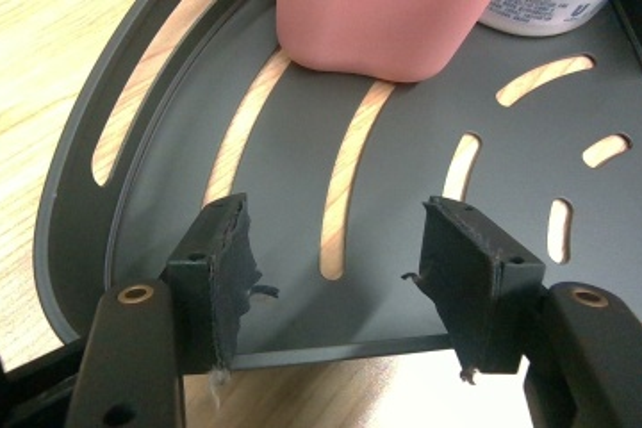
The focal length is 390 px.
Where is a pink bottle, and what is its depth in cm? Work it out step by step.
Position in the image: (384, 40)
Endpoints: (279, 41), (462, 41)
Size in the image = 462 − 279 = 183 px
Physical size ≈ 6.4 cm
Depth = focal length × physical size / size in the image = 390 × 6.4 / 183 = 13.6 cm
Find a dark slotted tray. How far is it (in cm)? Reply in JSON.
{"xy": [111, 227], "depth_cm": 11.9}
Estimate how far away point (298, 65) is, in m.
0.15
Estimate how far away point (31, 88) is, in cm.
13.8
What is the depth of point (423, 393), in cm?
11.6
